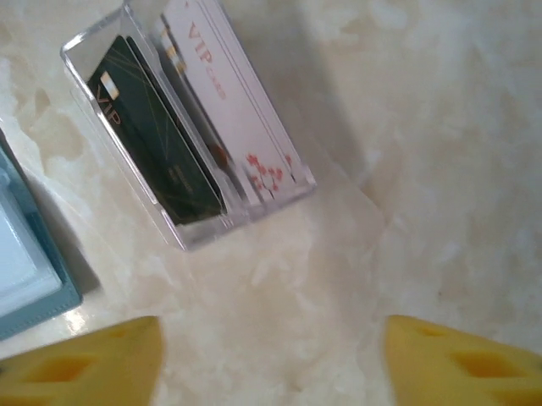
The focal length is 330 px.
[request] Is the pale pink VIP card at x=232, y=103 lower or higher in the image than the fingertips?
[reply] higher
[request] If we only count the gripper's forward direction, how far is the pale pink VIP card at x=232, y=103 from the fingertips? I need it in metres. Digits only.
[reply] 0.076
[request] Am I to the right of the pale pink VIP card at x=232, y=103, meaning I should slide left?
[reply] yep
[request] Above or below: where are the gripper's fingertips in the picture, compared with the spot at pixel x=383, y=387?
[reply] above
